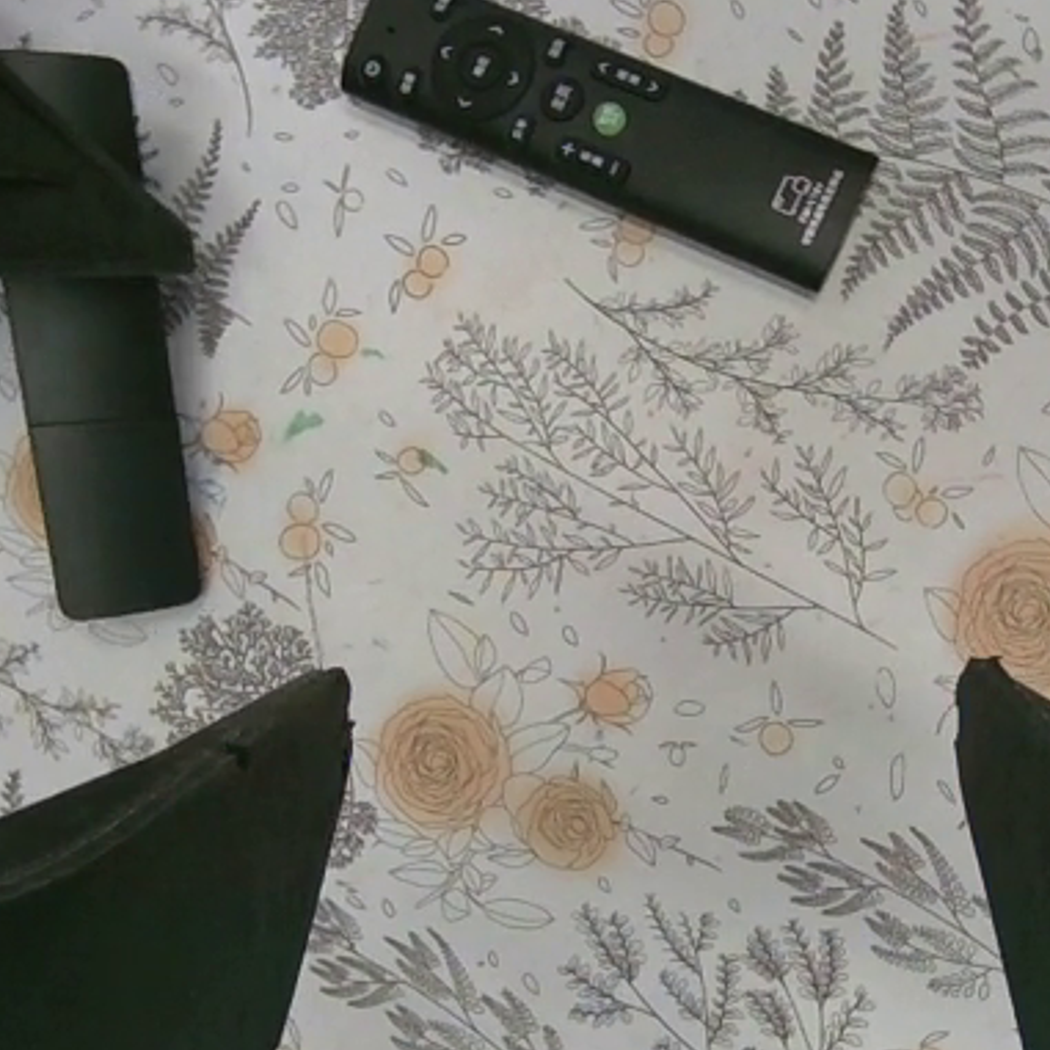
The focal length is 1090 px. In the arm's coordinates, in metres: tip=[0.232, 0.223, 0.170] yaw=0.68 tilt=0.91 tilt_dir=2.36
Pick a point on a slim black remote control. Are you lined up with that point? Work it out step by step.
Slim black remote control: at (745, 180)
Where the gripper would land if it went straight down: (742, 642)
Offset right in the picture: about 0.003 m
Offset up in the picture: about 0.125 m
Picture right, in the arm's axes = (cos(yaw), sin(yaw)) = (cos(0.68), sin(0.68)) = (0.778, 0.629)
Picture up, in the arm's axes = (-sin(yaw), cos(yaw)) = (-0.629, 0.778)
Move = offset right * picture right + offset up * picture up = 0.003 * (0.778, 0.629) + 0.125 * (-0.629, 0.778) = (-0.076, 0.099) m
Target = tip + move = (0.232, 0.223) + (-0.076, 0.099) = (0.156, 0.322) m
Length of the move = sqrt((-0.076)^2 + 0.099^2) = 0.125 m
Lined up (within 0.02 m)? 0.125 >= 0.02, so no
